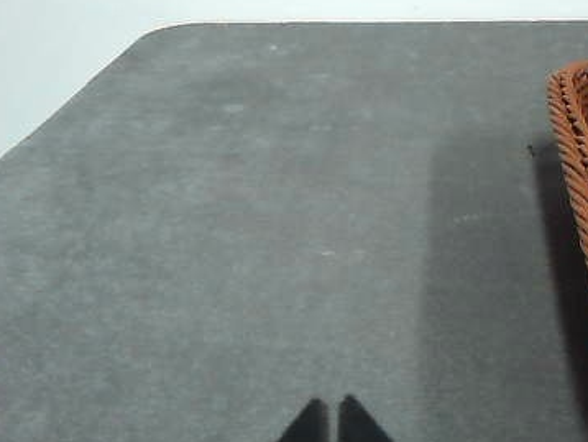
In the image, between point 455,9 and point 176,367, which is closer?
point 176,367

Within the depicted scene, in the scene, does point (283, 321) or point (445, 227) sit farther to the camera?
point (445, 227)

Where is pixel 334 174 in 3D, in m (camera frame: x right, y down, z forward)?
(0.024, -0.028, 0.449)

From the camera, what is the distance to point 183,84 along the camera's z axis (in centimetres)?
60.9

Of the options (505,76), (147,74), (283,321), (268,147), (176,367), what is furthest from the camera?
(147,74)

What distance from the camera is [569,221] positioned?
0.39m

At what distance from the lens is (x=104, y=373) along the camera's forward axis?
1.016ft

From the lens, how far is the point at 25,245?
1.317ft

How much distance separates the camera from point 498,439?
0.26 m

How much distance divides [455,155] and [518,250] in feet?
0.36

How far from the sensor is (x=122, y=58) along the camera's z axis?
27.17 inches

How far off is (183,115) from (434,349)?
304 millimetres

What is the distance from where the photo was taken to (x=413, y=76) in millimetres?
591

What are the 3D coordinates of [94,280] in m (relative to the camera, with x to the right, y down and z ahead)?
(-0.097, 0.029, 0.369)

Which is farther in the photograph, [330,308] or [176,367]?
[330,308]

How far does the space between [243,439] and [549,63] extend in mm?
441

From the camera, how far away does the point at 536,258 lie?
357 mm

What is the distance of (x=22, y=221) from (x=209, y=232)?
4.27 inches

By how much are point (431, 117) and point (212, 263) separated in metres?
0.21

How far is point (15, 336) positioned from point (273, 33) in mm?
457

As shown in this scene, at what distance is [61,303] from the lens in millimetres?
354

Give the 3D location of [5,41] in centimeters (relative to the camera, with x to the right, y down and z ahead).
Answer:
(-29.1, -18.1, 78.2)

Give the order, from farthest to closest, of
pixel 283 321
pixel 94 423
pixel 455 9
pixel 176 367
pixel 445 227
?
1. pixel 455 9
2. pixel 445 227
3. pixel 283 321
4. pixel 176 367
5. pixel 94 423
